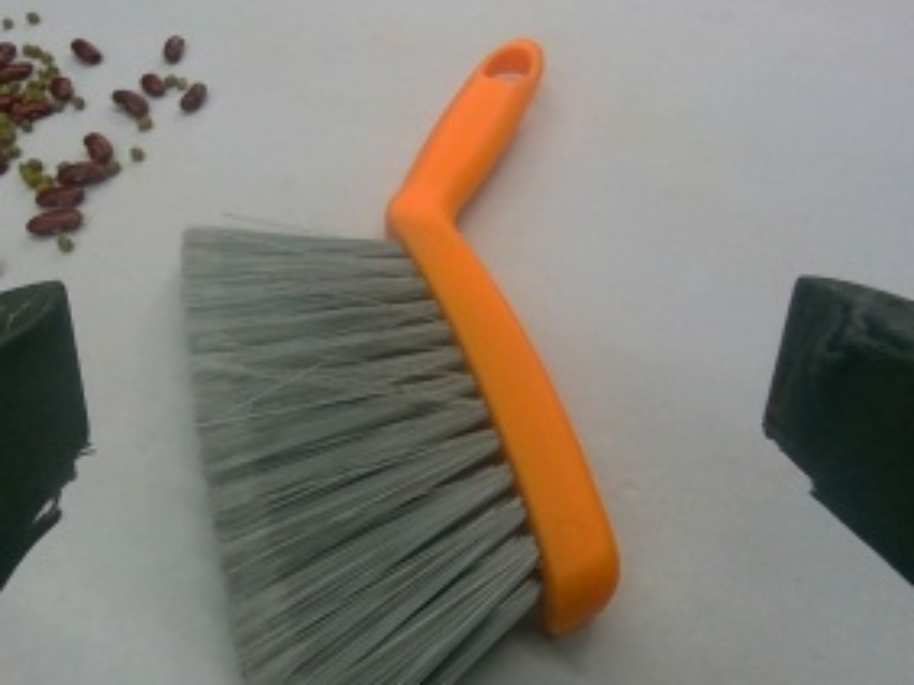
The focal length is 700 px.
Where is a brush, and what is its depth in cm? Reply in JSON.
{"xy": [402, 408], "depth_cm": 16.3}
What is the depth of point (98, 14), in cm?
31.6
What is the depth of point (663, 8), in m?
0.305
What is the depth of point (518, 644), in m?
0.137
